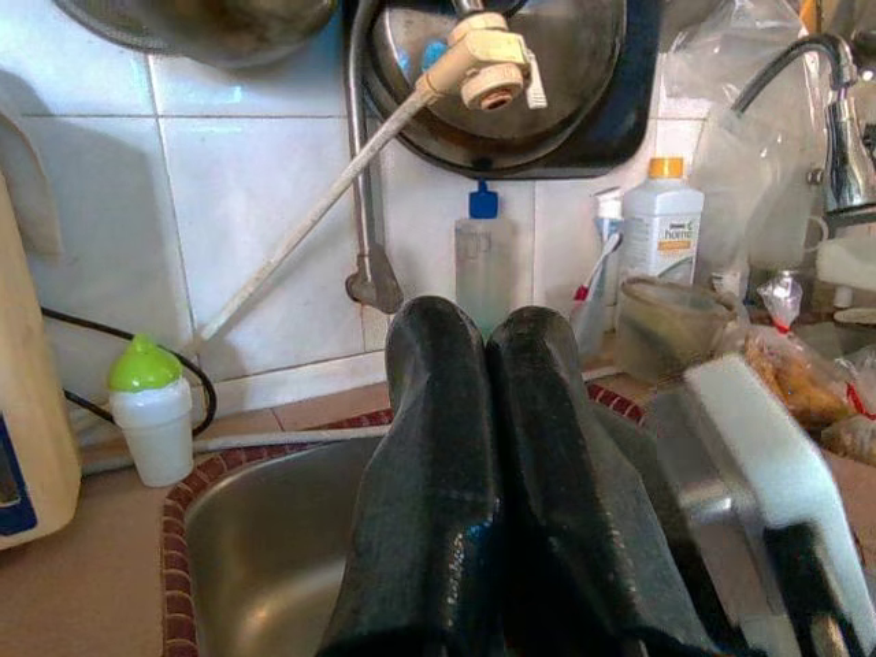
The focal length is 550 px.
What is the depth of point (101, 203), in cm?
44.5
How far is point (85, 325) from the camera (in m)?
0.450
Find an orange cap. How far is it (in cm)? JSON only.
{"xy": [664, 167], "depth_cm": 68.3}
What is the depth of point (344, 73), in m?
0.490
